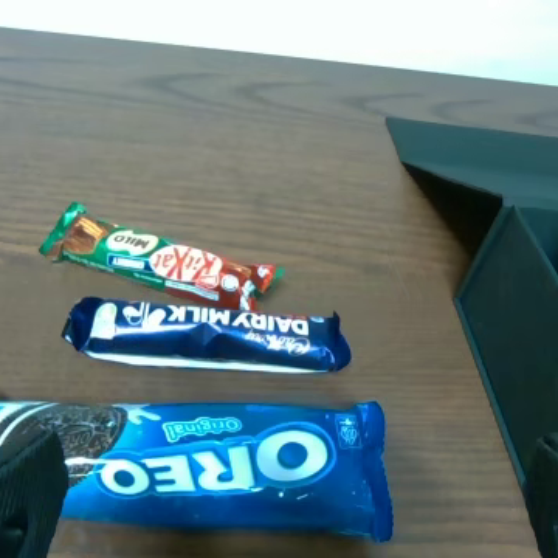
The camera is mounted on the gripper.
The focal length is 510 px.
Q1. A caption banner slides in from one edge of the photo. From which edge, bottom or top, must it come to cover the glossy blue Oreo biscuit packet seen at (183, 465) before the red-and-green candy bar?
A1. bottom

Q2. Flicking between left and right images of a stereo camera here, which would appear to jump less: the red-and-green candy bar or the glossy blue Oreo biscuit packet seen at (183, 465)?
A2. the red-and-green candy bar

